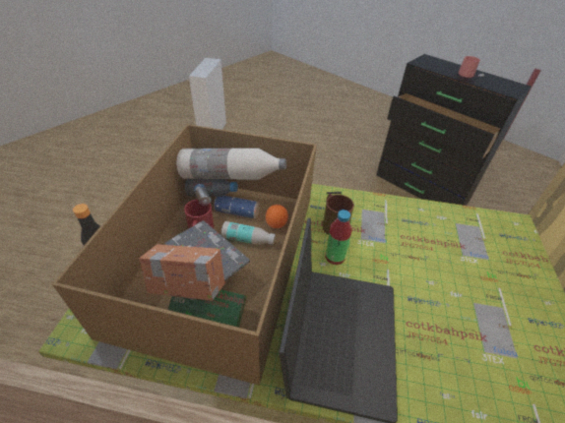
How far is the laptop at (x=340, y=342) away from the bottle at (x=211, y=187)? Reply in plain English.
My estimate is 558 millimeters.
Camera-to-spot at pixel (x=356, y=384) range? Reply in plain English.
Depth: 750 millimeters.
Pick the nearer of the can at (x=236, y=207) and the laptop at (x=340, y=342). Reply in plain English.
Should be the laptop.
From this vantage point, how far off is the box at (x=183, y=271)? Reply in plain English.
Around 740 millimeters.
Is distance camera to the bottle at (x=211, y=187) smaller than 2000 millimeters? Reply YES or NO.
YES
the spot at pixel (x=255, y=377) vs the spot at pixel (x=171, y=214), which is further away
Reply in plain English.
It would be the spot at pixel (x=171, y=214).
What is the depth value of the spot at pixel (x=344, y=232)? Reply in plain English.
I'd say 903 millimeters.
